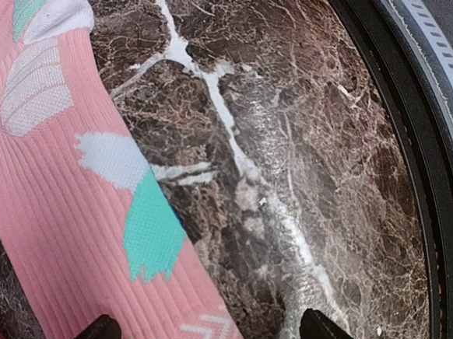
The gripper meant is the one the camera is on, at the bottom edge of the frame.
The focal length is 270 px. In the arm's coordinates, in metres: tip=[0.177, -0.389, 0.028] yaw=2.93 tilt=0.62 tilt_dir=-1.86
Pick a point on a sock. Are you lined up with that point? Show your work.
Sock: at (96, 244)
Where the gripper would land, going straight down: (209, 319)
Gap right in the image ≈ -0.048 m
Gap up in the image ≈ 0.033 m
Image right, in the arm's axes = (cos(yaw), sin(yaw)) = (cos(2.93), sin(2.93)) = (-0.978, 0.210)
Image up, in the arm's axes = (-sin(yaw), cos(yaw)) = (-0.210, -0.978)
Move = gap right × image right + gap up × image up = -0.048 × (-0.978, 0.210) + 0.033 × (-0.210, -0.978) = (0.040, -0.042) m
New position = tip + move = (0.177, -0.389) + (0.040, -0.042) = (0.217, -0.431) m
Distance to move = √(0.040² + (-0.042)²) = 0.058 m
Lined up (within 0.02 m)? 0.058 ≥ 0.02, so no
